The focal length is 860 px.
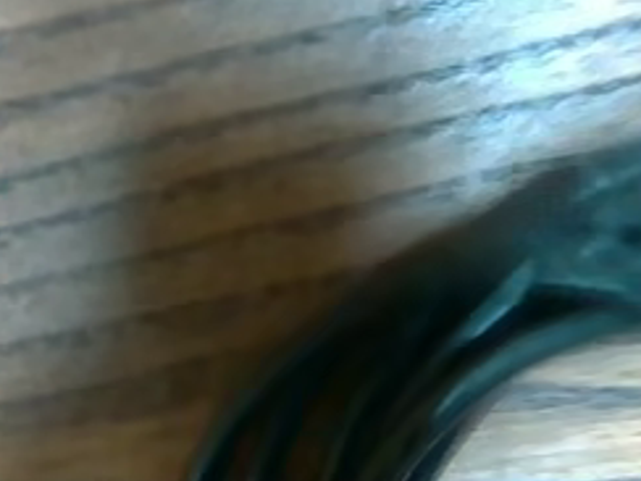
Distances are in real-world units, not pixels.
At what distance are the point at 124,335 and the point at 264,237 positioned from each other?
20 millimetres

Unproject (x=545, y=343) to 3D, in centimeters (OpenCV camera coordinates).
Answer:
(2.7, 1.2, 10.1)

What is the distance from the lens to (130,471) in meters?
0.103

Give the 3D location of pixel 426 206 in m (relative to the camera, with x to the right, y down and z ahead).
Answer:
(0.013, -0.004, 0.100)

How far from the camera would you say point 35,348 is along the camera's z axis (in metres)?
0.101

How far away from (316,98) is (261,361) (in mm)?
31

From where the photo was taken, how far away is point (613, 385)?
0.337 feet

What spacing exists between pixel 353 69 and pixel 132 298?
0.121ft

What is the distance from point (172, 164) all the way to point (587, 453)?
2.41 inches

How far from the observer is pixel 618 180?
0.327ft

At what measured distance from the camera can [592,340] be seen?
4.01 inches

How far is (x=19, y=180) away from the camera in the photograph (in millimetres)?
99

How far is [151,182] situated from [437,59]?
3.6 centimetres

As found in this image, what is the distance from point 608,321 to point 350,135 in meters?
0.038

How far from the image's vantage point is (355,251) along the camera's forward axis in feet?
0.329

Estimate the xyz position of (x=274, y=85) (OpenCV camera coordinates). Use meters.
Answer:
(-0.005, -0.018, 0.098)

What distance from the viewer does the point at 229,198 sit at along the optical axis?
99 mm

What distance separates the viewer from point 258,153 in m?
0.099
